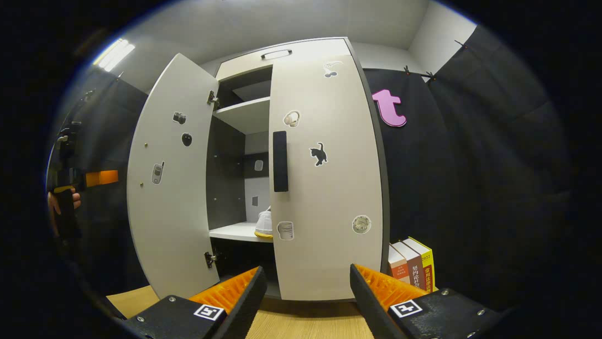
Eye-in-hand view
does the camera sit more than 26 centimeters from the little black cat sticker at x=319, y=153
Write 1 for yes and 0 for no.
1
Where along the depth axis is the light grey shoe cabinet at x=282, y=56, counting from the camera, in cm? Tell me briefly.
It's 51.4 centimeters away.
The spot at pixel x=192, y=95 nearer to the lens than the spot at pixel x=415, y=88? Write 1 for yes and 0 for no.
1
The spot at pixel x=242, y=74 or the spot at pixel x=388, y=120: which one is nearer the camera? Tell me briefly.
The spot at pixel x=242, y=74 is in front.
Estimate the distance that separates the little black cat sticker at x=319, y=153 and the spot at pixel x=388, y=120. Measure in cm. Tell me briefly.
Roughly 67.4 centimeters.
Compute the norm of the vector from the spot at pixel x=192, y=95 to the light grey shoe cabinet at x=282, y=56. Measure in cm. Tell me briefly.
~34.7 centimeters
